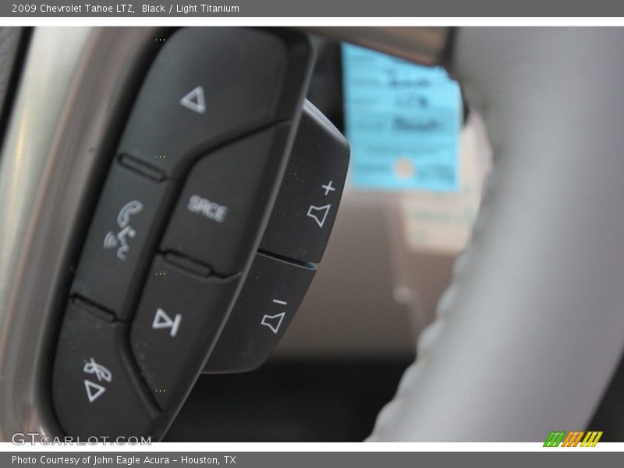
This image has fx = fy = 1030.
What is the depth value of the phone button located at column 122, row 239? -> It's 152 millimeters away.
What's the camera depth reading for the black plastic button panel located at column 176, row 227? -> Depth: 149 millimeters.
Is the surface at column 343, row 397 further away from the camera than the surface at column 62, row 133? -> yes
Please report the distance between the lens and the blue paper tag located at column 400, row 123. -> Looks like 582 millimeters.
Distance, the black plastic button panel located at column 176, row 227 to the phone button located at column 122, row 239? -> 9 millimeters or so.
In this picture, how far from the camera is the surface at column 123, row 154? -> Somewhere near 151 millimeters.
Find out if the surface at column 459, row 350 is farther than 70 millimeters from the camera -> yes
